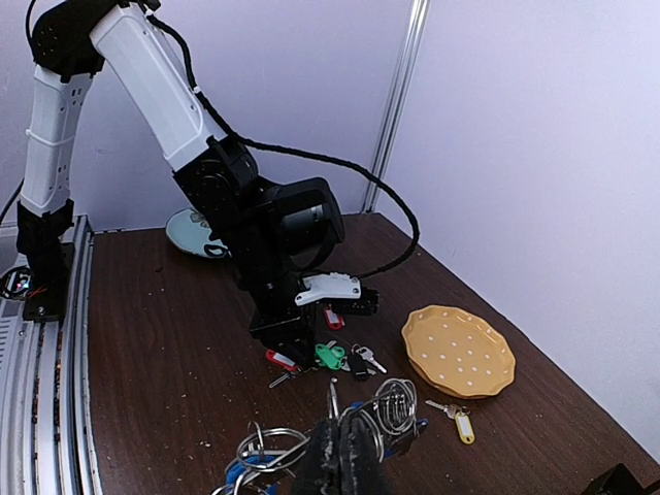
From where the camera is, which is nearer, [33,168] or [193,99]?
[193,99]

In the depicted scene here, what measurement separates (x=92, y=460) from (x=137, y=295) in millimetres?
272

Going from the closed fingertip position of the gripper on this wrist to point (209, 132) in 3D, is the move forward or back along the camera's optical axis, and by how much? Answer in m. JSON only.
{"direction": "forward", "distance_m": 0.200}

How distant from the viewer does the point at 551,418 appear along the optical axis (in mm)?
421

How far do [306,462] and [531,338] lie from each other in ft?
2.169

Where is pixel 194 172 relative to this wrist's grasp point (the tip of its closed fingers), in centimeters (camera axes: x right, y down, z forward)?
(-13.1, -12.1, 20.9)

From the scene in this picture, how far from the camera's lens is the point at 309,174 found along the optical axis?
0.850 metres

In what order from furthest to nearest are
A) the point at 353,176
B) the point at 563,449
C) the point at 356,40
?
1. the point at 353,176
2. the point at 356,40
3. the point at 563,449

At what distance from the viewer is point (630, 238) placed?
41.9 centimetres

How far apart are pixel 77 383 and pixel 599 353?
784 mm

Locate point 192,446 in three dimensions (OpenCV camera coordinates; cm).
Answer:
(-15.0, 21.3, 30.7)

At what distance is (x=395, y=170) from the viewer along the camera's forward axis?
89.4cm

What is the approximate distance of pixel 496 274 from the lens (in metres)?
0.656

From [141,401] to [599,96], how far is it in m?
0.799

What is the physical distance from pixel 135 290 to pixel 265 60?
0.513 meters

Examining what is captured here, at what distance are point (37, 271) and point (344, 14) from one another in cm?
78.1

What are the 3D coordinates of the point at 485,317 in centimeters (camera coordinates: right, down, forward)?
(29.1, 14.0, 62.5)

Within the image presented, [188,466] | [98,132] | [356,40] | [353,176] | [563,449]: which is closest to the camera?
[188,466]

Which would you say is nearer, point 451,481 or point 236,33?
point 451,481

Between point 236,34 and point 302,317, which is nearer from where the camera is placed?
point 302,317

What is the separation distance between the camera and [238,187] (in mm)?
307

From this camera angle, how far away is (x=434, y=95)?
0.751 metres

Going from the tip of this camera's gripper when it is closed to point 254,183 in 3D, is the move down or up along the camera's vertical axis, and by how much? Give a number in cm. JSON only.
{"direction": "up", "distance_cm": 11.6}

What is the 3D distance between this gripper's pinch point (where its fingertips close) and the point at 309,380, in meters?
0.356

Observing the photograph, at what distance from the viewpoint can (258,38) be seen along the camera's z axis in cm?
61.9

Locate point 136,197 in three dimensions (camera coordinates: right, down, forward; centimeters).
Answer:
(-42.1, -10.0, 66.1)

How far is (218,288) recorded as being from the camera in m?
0.540
